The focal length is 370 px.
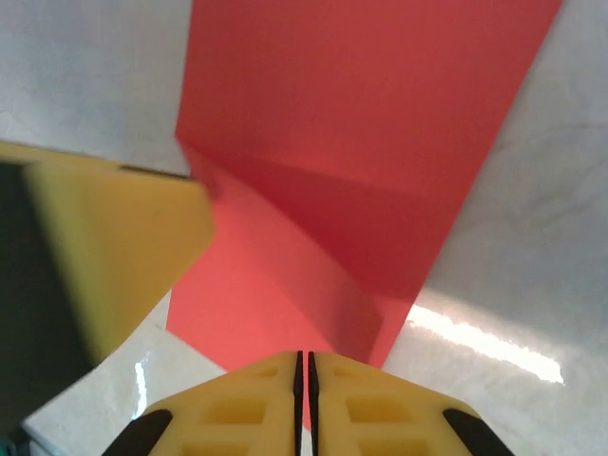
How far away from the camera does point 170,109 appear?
0.14 meters

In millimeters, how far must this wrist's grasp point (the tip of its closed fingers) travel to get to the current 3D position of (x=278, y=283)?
49

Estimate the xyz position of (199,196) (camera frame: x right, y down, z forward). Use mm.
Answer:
(-24, -8, 91)

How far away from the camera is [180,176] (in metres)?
0.12

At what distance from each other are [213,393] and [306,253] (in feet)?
0.22

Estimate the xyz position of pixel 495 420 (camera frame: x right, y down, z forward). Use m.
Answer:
(0.060, 0.059, 0.114)

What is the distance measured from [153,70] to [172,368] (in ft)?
0.44

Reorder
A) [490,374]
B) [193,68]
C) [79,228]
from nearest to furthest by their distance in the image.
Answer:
1. [79,228]
2. [490,374]
3. [193,68]

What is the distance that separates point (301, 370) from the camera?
0.257 ft

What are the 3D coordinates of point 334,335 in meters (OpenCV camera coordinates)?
(0.013, 0.038, 0.133)

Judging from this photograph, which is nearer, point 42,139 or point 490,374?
point 490,374

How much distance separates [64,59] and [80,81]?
13 millimetres

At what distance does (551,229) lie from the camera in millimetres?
94

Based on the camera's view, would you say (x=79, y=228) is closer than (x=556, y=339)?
Yes

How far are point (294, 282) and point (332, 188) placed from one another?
0.125 feet

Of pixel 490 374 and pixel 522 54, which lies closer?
pixel 522 54

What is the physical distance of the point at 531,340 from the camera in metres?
0.10

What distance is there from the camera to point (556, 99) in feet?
0.28

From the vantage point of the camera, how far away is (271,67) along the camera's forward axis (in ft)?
0.39

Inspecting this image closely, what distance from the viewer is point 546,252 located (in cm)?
9.6

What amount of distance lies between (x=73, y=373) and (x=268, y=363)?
37mm

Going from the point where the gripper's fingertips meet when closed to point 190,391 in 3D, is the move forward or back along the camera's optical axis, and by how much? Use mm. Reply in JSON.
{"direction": "back", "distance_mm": 24}

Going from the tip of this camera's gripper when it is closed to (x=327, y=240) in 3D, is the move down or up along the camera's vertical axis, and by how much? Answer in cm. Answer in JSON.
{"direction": "up", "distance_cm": 3.1}

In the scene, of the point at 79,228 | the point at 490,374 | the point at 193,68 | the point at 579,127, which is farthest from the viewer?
the point at 193,68

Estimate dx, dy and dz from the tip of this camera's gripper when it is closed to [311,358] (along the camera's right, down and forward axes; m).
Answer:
(0.001, -0.006, -0.010)

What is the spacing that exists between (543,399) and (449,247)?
0.167 ft

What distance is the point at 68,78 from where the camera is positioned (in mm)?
163
